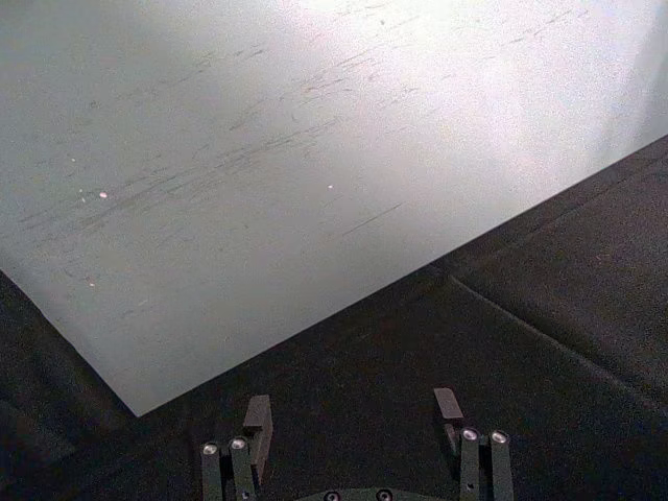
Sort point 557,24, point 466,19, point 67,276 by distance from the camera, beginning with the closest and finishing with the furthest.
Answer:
point 67,276, point 466,19, point 557,24

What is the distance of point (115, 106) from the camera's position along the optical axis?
565 mm

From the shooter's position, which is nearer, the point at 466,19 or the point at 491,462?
the point at 491,462

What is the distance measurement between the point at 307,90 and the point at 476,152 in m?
0.344

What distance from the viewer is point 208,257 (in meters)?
0.669

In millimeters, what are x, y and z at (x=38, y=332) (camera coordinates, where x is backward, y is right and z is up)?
(-554, -405, -120)

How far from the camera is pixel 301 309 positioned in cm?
75.6

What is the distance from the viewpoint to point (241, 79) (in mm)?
605

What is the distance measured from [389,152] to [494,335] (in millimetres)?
454

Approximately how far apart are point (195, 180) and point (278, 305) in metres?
0.260

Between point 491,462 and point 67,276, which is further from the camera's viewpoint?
point 67,276

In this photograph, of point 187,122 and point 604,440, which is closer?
point 604,440

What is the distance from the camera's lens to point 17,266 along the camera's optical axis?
0.585 m

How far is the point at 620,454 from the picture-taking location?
0.231 meters

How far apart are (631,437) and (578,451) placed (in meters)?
0.031

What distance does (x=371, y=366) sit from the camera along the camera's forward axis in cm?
34.6

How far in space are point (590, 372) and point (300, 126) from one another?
52.1cm

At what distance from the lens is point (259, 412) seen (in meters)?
0.168

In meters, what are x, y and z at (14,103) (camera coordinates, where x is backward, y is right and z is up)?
(-0.529, -0.418, 0.182)

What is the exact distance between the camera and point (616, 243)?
1.199ft

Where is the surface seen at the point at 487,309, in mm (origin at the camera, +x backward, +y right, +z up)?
(-352, 131, -56)

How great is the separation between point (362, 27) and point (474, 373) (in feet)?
1.806

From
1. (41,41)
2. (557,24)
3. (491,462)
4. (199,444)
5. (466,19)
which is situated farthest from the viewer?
(557,24)
